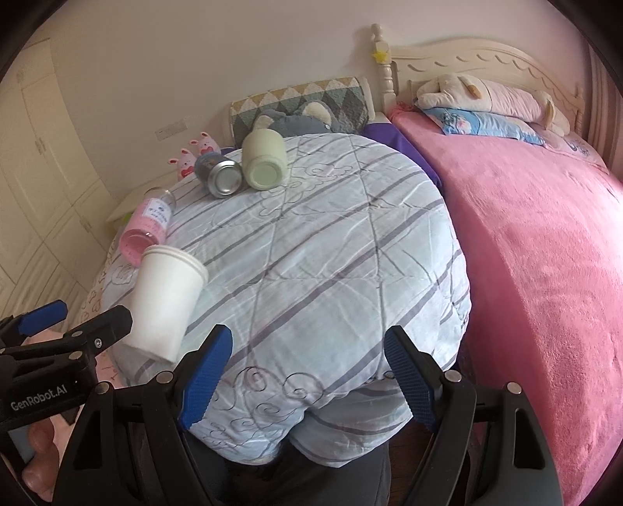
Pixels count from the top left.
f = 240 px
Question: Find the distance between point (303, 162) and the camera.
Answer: 39.2 centimeters.

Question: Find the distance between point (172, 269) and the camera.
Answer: 18.4 centimeters.

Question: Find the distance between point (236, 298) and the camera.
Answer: 21.6 centimeters.

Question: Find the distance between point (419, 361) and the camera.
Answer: 8.1 centimeters.

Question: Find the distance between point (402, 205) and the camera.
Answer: 25.8 centimeters.

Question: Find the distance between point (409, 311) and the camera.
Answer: 18.0 centimeters.

